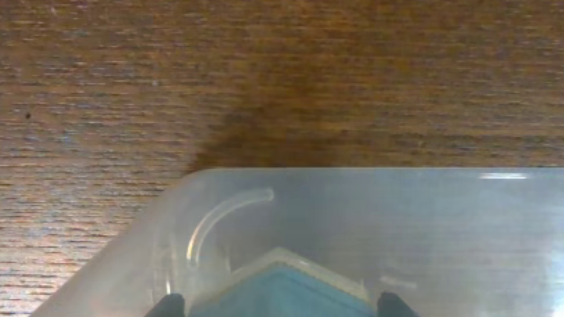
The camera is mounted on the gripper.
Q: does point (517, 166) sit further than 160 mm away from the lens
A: No
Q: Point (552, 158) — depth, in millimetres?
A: Point (552, 158) sits about 103 mm away.
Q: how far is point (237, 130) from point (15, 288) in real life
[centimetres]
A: Best guess: 8.2 cm.
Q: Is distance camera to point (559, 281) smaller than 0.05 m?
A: No
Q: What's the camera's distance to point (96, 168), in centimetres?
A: It's roughly 11.6 cm from the lens.
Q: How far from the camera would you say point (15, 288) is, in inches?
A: Its depth is about 5.1 in.
